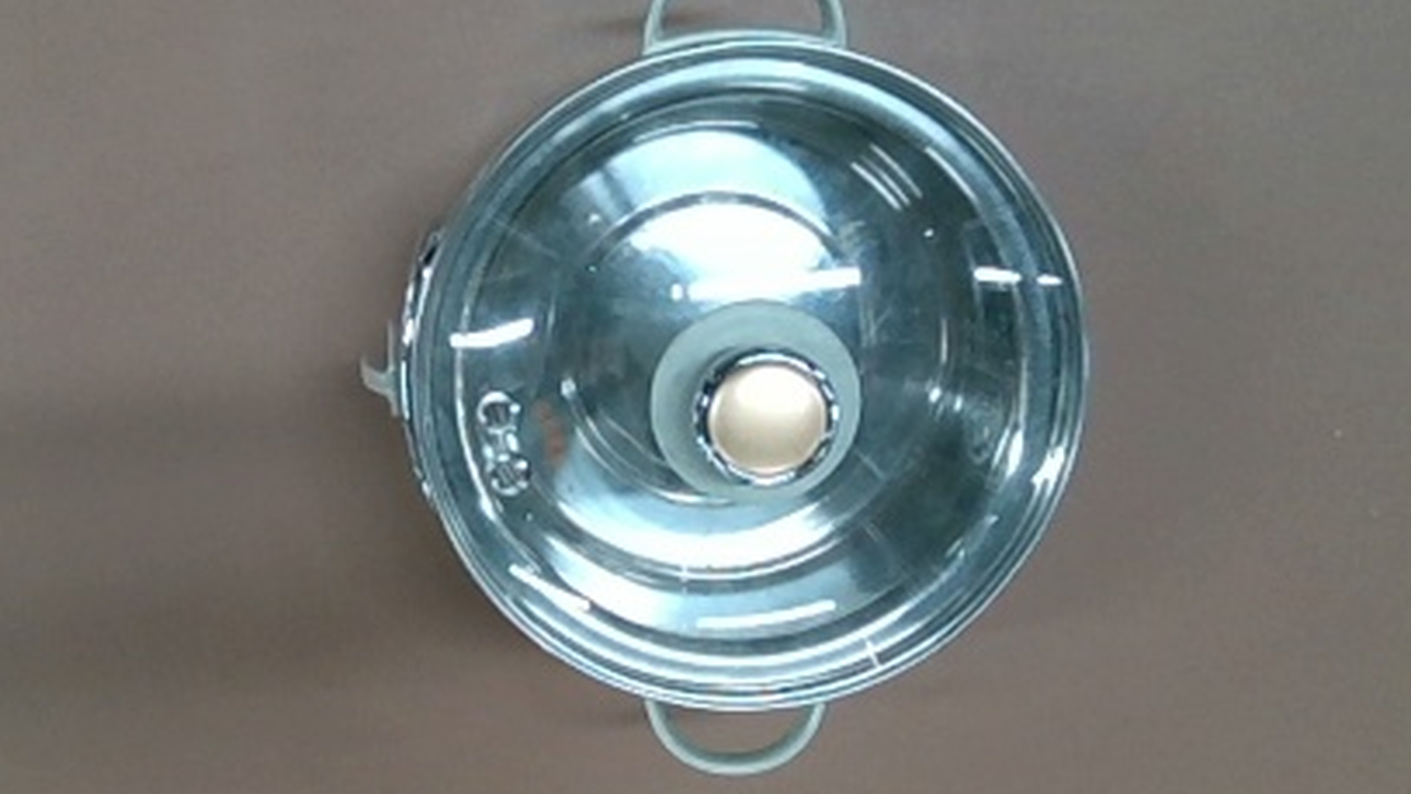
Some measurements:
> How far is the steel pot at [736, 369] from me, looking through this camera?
Looks like 42.9 cm.
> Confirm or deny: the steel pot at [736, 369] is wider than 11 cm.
Yep
